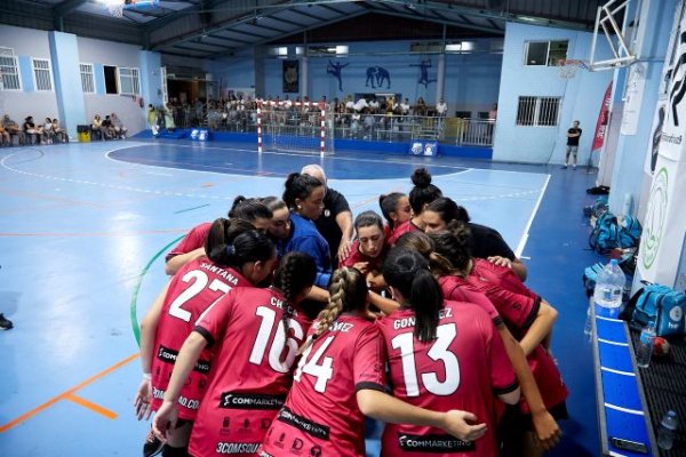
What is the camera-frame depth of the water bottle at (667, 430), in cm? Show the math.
Edges: (671, 409), (664, 450)
Actual size across the view ≈ 27.0 cm
Size in pixels = sqrt((671 - 664)^2 + (450 - 409)^2) = 42 px
Focal length ≈ 460 px
Depth = focal length * actual size / size in pixels = 460 * 27.0 / 42 = 295.7 cm
